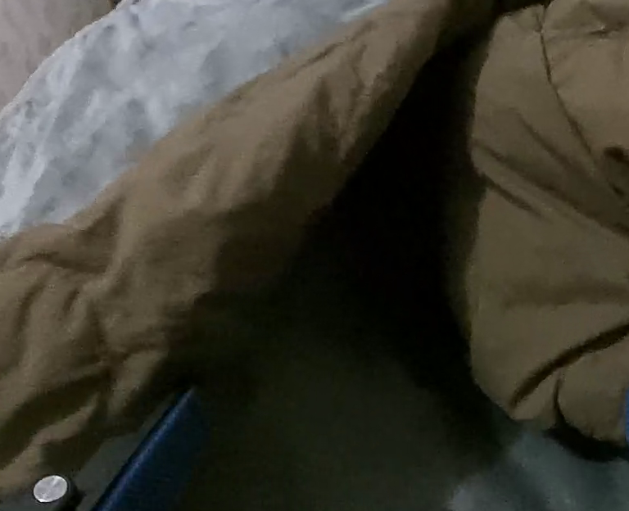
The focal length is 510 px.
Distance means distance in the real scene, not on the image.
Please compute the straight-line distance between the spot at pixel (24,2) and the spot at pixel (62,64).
116.4 cm.
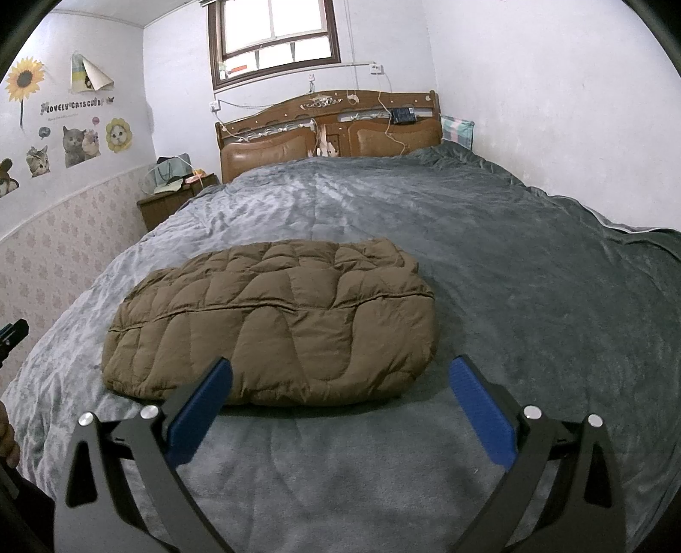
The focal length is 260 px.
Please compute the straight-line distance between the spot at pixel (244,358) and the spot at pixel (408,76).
241.8 cm.
